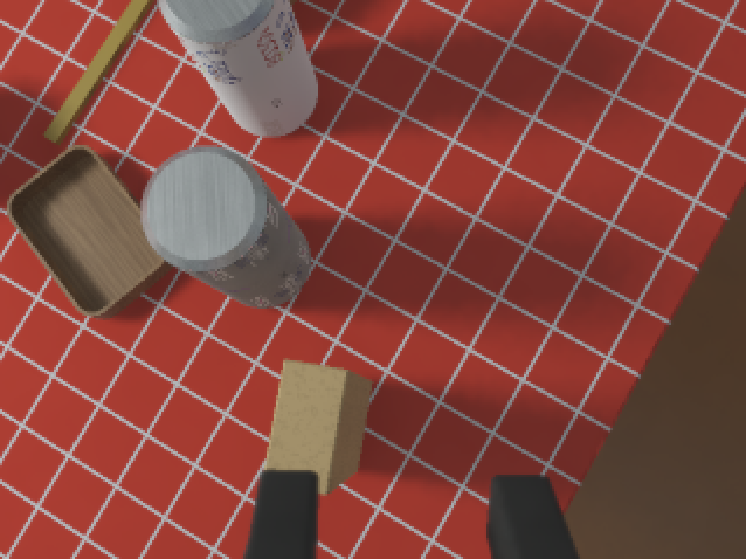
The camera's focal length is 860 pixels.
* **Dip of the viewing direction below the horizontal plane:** 80 degrees
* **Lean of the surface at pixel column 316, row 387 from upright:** 90 degrees
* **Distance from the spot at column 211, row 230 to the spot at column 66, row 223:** 7.2 inches
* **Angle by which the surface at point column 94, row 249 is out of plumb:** 90 degrees
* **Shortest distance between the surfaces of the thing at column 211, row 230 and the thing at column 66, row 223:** 1.0 inches
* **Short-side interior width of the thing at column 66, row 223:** 2.2 inches
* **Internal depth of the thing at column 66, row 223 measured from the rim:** 0.6 inches
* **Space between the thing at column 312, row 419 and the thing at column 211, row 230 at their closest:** 1.8 inches
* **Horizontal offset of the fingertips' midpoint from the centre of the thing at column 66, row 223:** 8.6 inches
